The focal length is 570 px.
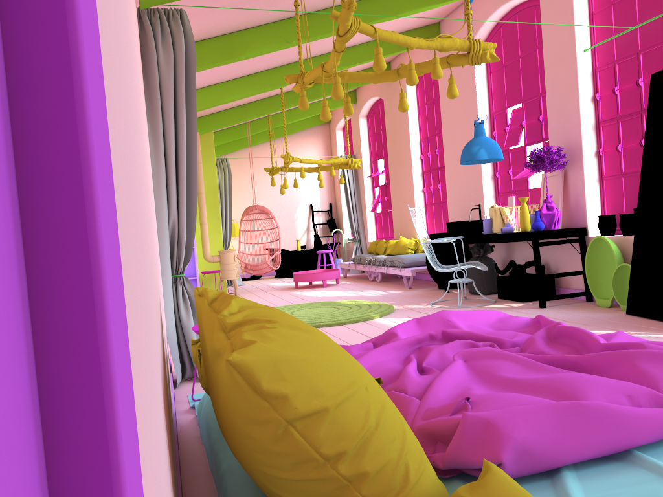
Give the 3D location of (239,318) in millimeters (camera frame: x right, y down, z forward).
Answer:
(-257, 177, 1601)

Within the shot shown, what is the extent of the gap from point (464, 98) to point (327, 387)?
7.89 meters

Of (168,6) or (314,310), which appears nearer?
(168,6)

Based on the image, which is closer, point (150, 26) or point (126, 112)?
point (126, 112)

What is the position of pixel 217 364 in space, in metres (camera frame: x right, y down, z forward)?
(-0.27, 0.26, 1.39)

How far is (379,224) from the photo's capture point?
42.1ft

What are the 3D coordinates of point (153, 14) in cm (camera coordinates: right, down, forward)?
(-133, -181, 431)

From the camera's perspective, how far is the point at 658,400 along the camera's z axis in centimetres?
190

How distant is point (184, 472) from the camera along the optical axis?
8.16 ft

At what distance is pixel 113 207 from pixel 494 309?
6378 millimetres

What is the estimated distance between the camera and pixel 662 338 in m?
4.27

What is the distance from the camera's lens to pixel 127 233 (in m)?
0.44

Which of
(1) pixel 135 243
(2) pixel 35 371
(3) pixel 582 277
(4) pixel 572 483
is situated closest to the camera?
(2) pixel 35 371

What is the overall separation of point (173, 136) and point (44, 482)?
431cm

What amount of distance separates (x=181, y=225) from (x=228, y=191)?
8.36 meters

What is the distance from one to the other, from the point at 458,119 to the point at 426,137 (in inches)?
60.7

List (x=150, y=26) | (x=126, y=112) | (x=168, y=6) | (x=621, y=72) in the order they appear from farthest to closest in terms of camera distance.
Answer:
(x=621, y=72) → (x=168, y=6) → (x=150, y=26) → (x=126, y=112)

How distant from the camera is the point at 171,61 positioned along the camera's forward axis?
4245 millimetres

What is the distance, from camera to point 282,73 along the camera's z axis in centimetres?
829

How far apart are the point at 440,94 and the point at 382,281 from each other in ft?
11.5

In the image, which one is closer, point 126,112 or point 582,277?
point 126,112

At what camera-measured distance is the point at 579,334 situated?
243 centimetres

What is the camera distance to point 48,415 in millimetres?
177
